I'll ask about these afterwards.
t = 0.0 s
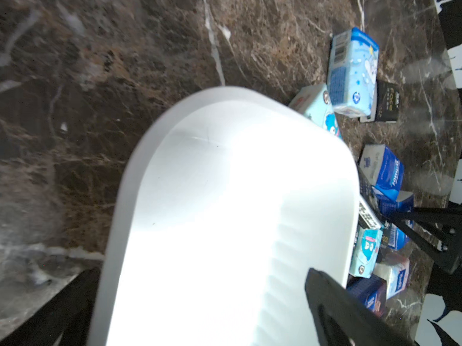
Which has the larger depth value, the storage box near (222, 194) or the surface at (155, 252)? The storage box near (222, 194).
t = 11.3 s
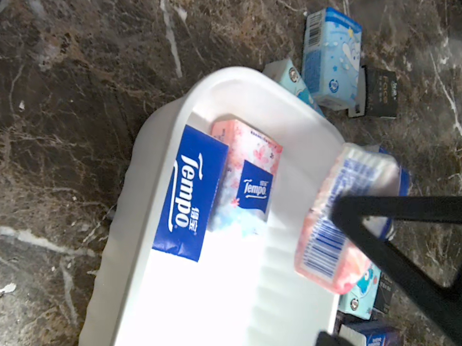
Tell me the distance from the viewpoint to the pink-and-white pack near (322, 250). 7.5 in.
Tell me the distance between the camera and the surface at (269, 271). 10.4 in.
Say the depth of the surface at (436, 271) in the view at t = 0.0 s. 25.2 in.
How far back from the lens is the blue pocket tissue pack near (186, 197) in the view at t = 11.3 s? 7.4 in.
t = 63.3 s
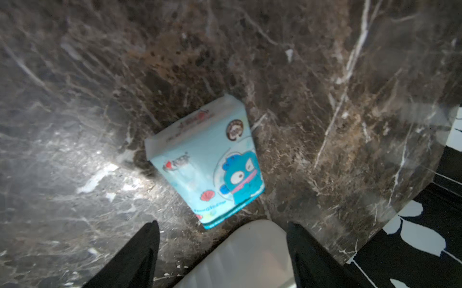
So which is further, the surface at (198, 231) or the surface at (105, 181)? The surface at (198, 231).
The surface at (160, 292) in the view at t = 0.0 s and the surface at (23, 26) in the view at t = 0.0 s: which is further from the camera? The surface at (160, 292) in the view at t = 0.0 s.
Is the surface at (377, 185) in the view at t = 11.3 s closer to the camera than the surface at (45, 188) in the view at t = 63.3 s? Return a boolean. False
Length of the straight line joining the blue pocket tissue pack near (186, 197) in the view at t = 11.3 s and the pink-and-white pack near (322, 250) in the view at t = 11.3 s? 3.1 in.
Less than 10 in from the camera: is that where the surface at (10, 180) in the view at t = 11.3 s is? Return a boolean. True
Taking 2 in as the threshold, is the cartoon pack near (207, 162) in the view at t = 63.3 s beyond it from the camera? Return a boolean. True
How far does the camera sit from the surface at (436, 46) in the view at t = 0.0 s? 16.7 in.
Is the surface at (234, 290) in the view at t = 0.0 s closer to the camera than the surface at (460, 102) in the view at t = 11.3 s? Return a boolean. True
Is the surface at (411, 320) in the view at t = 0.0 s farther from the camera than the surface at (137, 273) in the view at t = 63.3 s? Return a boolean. True
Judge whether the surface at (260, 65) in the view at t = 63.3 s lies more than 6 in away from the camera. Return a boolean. False
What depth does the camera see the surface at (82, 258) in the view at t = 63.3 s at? 4.5 in.
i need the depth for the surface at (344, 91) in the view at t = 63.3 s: 5.8 in.
